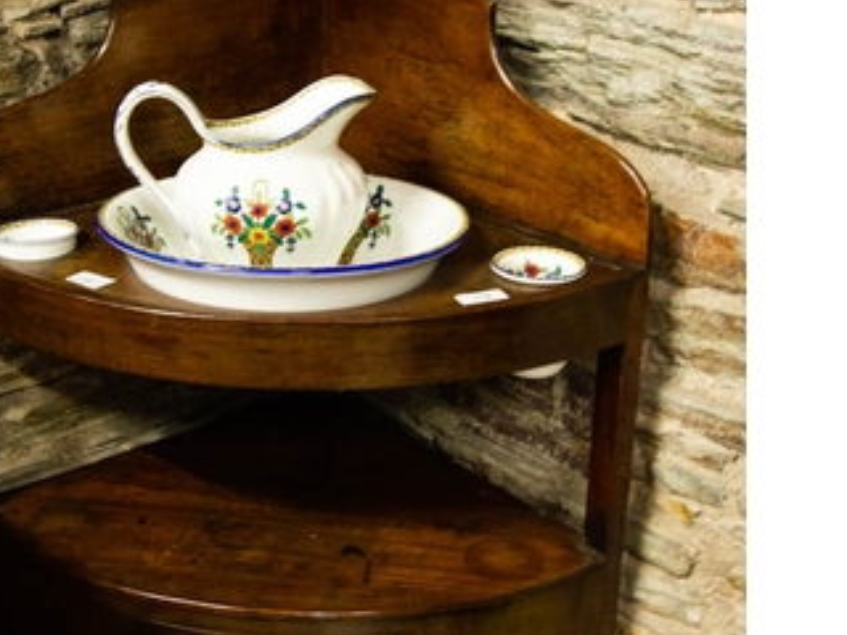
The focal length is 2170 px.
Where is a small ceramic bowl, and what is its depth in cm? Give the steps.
Position in the image: (538, 265)
Edge pixels: (490, 263), (586, 268)
Apparent size = sqrt((586 - 490)**2 + (268 - 263)**2) = 96 px
True size ~ 8.4 cm
Distance from the camera = focal length * true size / apparent size = 2170 * 8.4 / 96 = 189.9 cm
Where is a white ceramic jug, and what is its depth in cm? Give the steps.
Position in the image: (263, 178)
Edge pixels: (128, 168), (366, 183)
Apparent size = sqrt((366 - 128)**2 + (183 - 168)**2) = 238 px
True size ~ 20.5 cm
Distance from the camera = focal length * true size / apparent size = 2170 * 20.5 / 238 = 186.9 cm
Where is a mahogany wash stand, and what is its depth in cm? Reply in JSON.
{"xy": [300, 474], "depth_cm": 217.0}
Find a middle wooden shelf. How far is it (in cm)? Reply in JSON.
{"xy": [295, 580], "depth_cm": 195.3}
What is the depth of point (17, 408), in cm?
219.3
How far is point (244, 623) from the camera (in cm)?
190.9
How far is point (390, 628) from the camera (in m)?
1.905
